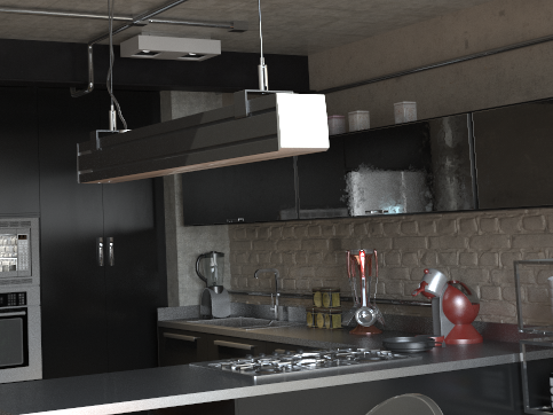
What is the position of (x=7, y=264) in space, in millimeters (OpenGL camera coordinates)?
(-1631, -348, -6072)

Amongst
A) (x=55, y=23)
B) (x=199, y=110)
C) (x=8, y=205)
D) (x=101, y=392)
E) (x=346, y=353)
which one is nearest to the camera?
(x=101, y=392)

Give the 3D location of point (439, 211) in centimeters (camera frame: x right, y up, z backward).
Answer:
(71, -1, -455)

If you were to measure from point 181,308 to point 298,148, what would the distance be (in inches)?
180

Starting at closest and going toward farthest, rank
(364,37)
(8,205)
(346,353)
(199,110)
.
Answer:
(346,353) < (364,37) < (8,205) < (199,110)

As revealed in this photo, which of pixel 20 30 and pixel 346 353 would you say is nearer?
pixel 346 353

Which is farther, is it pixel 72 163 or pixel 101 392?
pixel 72 163

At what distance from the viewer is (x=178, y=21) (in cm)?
467

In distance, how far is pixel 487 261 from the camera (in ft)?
15.9

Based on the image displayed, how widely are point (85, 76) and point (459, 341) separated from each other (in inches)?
88.7

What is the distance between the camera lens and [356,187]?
16.4 ft

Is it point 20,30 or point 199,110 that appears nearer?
point 20,30

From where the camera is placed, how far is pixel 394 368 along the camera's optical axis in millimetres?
3969

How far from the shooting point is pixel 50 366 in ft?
20.4

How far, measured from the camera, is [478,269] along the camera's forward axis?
4.90 m

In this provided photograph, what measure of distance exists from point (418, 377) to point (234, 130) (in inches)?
82.3

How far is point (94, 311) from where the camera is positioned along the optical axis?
20.9ft

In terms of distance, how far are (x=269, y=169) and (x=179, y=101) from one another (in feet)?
4.07

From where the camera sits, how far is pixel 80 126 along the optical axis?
6379 millimetres

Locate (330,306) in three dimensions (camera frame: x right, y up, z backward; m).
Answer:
(0.28, -0.52, -5.53)

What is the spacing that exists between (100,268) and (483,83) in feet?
9.20

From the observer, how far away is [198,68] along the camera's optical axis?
555 cm

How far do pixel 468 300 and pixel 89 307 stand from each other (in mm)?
2629
